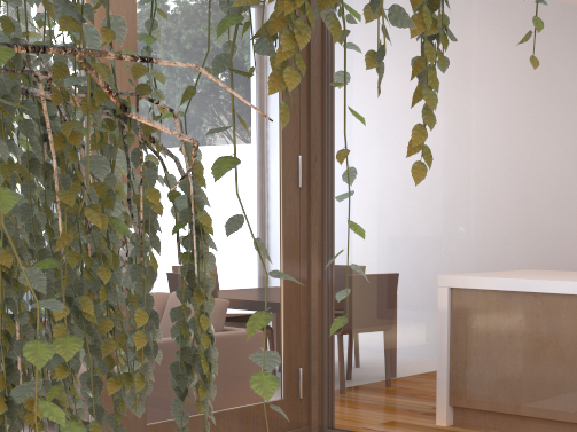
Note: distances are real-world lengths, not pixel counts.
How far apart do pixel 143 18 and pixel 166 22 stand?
0.10 metres

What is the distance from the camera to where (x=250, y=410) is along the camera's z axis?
14.8 ft

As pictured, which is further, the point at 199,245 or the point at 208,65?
the point at 208,65

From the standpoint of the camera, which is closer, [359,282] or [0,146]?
[0,146]

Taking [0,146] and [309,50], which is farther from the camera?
[309,50]

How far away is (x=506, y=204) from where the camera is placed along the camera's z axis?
13.1 feet

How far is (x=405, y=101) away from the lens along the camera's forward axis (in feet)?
14.5

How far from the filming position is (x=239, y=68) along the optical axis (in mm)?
4514

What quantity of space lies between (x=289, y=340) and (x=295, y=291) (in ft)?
0.76

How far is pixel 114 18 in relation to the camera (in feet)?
4.67

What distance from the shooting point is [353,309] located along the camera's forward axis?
4.63 m

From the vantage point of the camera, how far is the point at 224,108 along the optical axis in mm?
4462

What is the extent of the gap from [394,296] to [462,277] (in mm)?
407

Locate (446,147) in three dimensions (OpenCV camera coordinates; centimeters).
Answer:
(65, -31, 423)

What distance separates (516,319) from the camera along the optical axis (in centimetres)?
394

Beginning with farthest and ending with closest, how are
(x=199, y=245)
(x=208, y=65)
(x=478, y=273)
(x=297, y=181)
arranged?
(x=297, y=181) > (x=208, y=65) > (x=478, y=273) > (x=199, y=245)

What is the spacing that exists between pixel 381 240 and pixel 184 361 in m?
3.23

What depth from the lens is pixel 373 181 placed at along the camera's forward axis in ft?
14.9

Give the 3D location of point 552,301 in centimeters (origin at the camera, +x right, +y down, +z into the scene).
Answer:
(103, 33, 381)

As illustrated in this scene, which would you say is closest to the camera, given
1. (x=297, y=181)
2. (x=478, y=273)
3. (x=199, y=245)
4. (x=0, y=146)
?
(x=0, y=146)

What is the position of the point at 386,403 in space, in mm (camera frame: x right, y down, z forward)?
(429, 861, 4480)

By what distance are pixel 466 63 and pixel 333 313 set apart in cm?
135

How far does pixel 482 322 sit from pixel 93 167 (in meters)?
3.09
